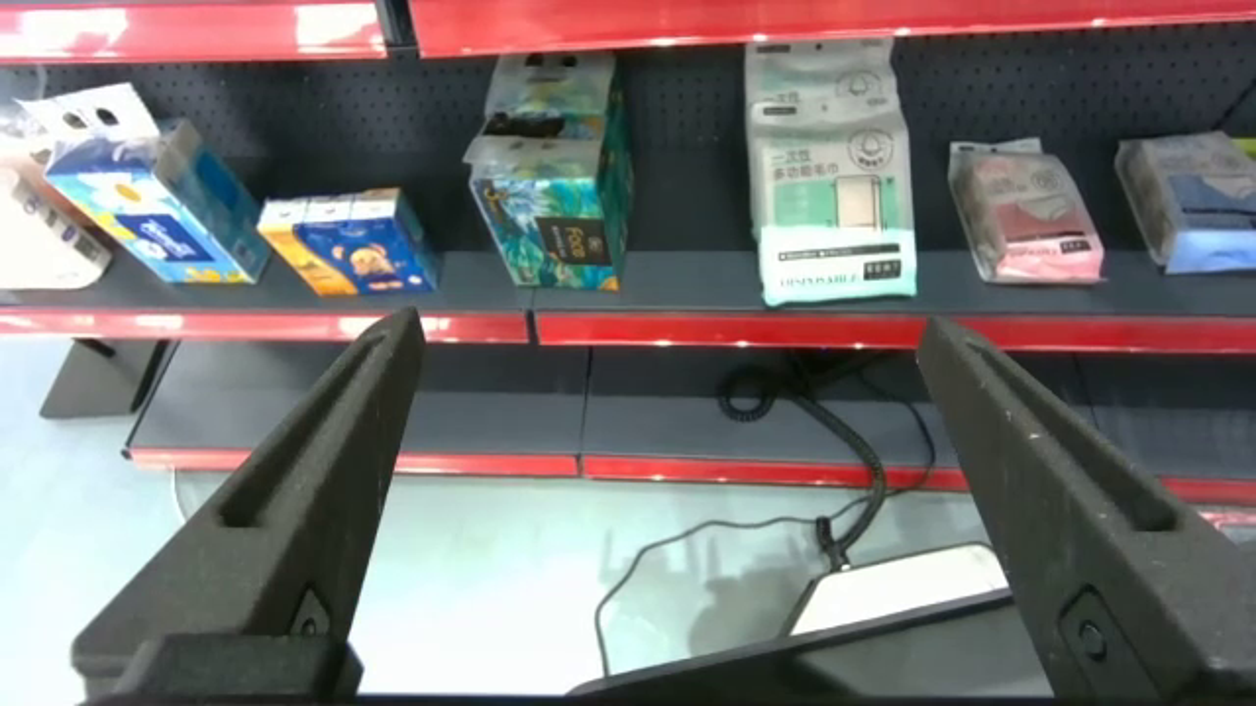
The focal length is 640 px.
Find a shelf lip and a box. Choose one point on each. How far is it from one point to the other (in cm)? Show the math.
Shelf lip: at (271, 30), depth ~ 44.8 cm
Box: at (346, 238), depth ~ 70.0 cm
Offset across the image ~ 11.5 cm
Depth offset = 70.0 - 44.8 = 25.2 cm
Straight-line distance = sqrt(offset across the image**2 + depth offset**2) = sqrt(11.5**2 + 25.2**2) = 27.7 cm
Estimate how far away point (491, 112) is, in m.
0.67
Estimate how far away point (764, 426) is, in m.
1.07
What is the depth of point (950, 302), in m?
0.73
